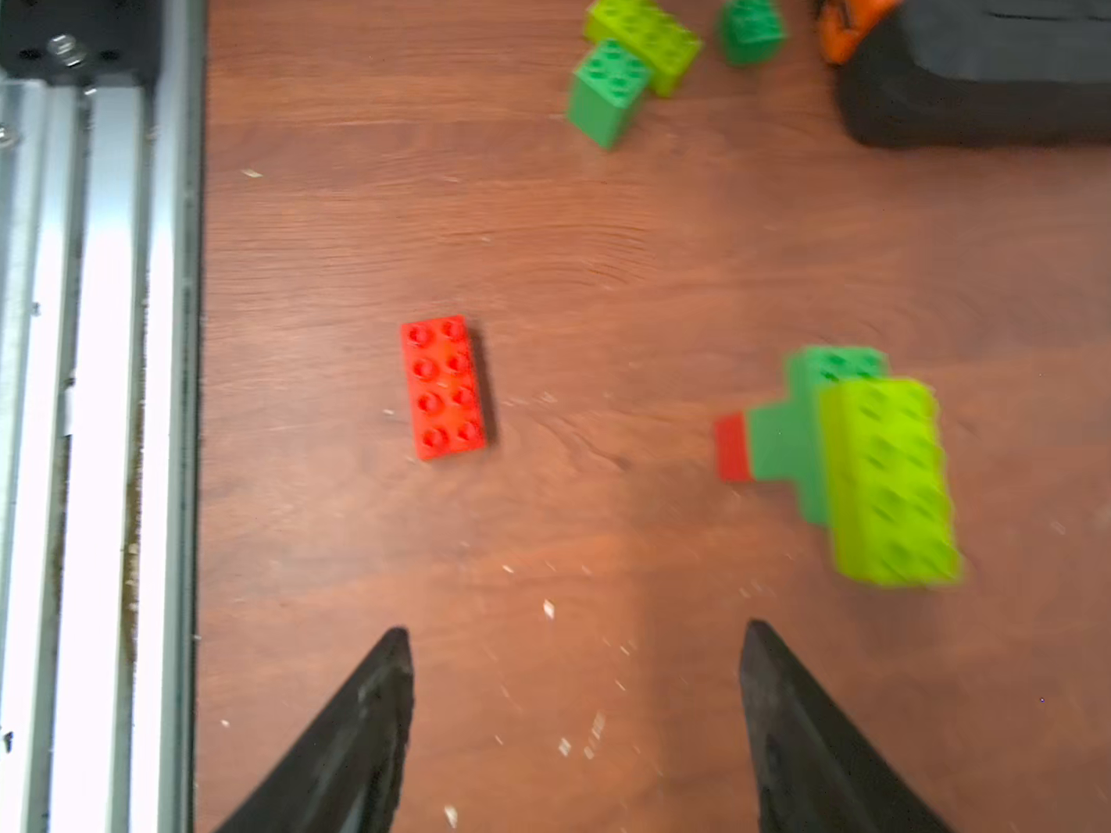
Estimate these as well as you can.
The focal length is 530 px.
Between the metal rail and the partly built spoon, the one more in the foreground is the partly built spoon.
To fit around the red oblong brick, the fingers should spread 34 millimetres.
Looking through the camera, the black toolcase is about 295 millimetres away.
The direct distance between the metal rail at pixel [19, 384] and the black toolcase at pixel [1033, 18] works out to 547 millimetres.
